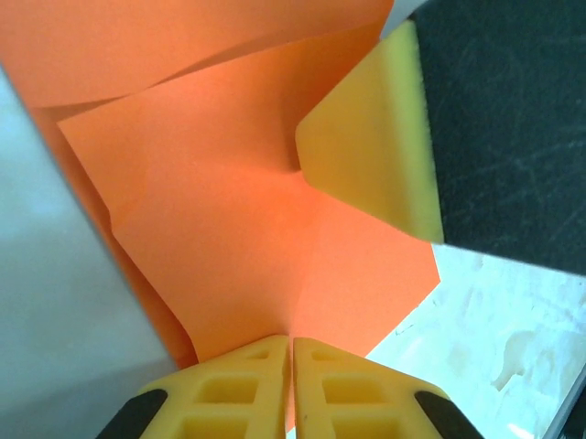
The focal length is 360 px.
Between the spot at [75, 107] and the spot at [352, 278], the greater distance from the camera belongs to the spot at [352, 278].
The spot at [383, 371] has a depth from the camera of 7 cm.
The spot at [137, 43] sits 7 cm from the camera.
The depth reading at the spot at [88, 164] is 7 cm.
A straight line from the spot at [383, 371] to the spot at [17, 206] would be 7 cm long.
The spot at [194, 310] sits 8 cm from the camera.
